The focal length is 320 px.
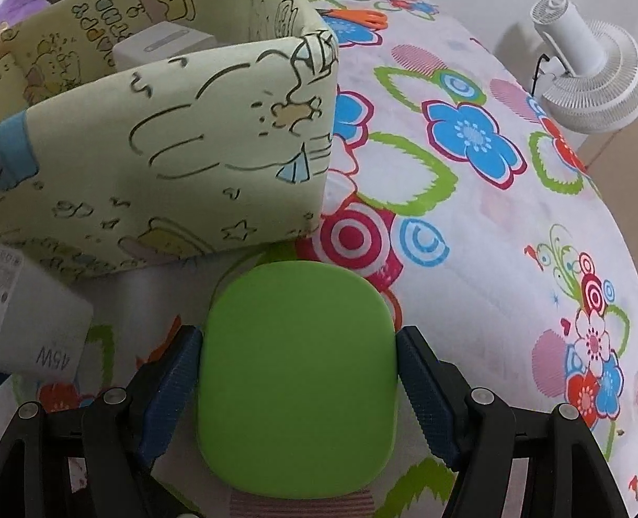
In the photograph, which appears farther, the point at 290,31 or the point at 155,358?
the point at 155,358

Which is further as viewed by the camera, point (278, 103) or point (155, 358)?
point (155, 358)

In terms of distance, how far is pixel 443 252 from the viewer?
0.15m

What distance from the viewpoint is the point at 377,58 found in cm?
22.8

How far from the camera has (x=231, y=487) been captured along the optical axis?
0.10 meters

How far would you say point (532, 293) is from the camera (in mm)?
148

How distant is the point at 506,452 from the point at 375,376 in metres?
0.06

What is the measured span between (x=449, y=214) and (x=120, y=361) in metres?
0.18

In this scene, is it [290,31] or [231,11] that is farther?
[231,11]

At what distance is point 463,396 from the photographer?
0.08 metres

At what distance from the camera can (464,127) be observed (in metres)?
0.20

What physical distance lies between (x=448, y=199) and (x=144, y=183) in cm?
15.1

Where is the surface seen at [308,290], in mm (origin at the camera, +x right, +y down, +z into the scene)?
(-4, 12, 121)

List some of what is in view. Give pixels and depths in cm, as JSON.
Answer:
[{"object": "white block", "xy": [166, 45], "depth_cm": 11.6}, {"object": "fabric bin", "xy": [134, 162], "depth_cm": 7.4}, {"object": "green case", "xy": [296, 376], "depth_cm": 10.7}]

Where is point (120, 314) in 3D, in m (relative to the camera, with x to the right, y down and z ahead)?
(-0.091, 0.027, 0.127)

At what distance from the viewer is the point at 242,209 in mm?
110

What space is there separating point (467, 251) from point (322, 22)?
5.08 inches

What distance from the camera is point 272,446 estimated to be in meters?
0.10
